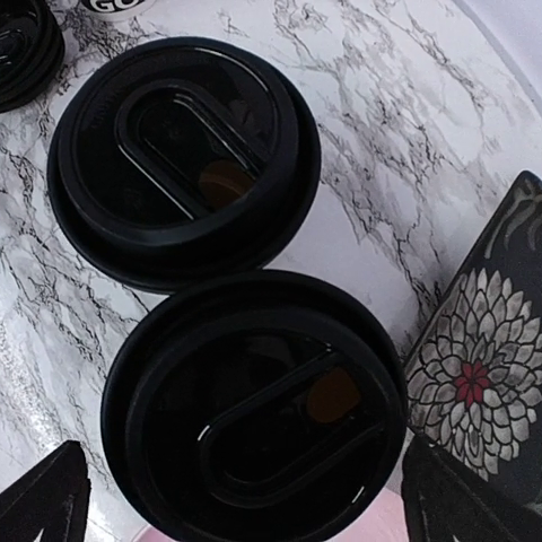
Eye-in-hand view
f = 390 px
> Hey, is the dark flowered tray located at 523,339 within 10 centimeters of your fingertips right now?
no
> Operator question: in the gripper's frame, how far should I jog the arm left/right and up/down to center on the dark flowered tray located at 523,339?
right 18.6 centimeters and down 4.7 centimeters
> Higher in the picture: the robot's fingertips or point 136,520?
the robot's fingertips
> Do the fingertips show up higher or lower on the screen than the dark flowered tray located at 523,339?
lower
